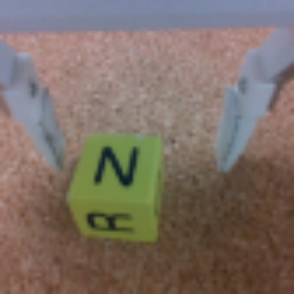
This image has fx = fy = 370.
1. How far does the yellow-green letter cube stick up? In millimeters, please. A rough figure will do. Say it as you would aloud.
thirty-five millimetres
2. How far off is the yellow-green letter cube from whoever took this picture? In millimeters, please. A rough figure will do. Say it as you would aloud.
one hundred forty-five millimetres
